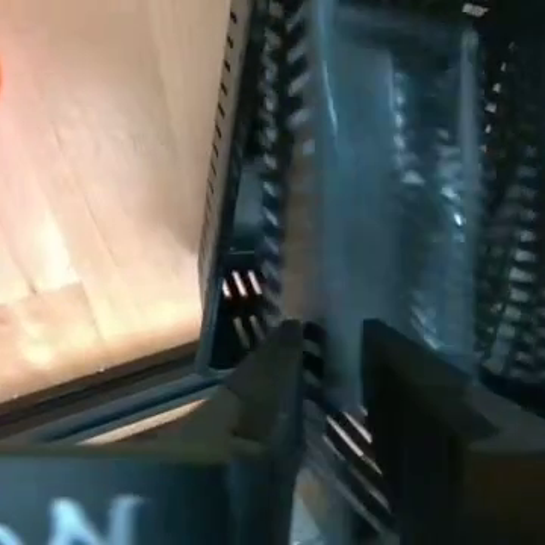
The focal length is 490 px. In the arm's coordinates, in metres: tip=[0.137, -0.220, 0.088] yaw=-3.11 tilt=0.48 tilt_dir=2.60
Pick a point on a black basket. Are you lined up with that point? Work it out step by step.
Black basket: pixel (459, 227)
Where the gripper would land: (324, 356)
Error right in the picture: about 0.070 m
Error up in the picture: about -0.002 m
Picture right, in the arm's axes = (cos(yaw), sin(yaw)) = (cos(-3.11), sin(-3.11)) = (-1.000, -0.032)
Picture up, in the arm's axes = (-sin(yaw), cos(yaw)) = (0.032, -1.000)
Move = error right * picture right + error up * picture up = 0.070 * (-1.000, -0.032) + (-0.002) * (0.032, -1.000) = (-0.070, 0.000) m
New position = tip + move = (0.137, -0.220) + (-0.070, 0.000) = (0.067, -0.220) m
Distance to move = sqrt((-0.070)^2 + 0.000^2) = 0.070 m
Lined up (within 0.02 m)? 0.070 >= 0.02, so no
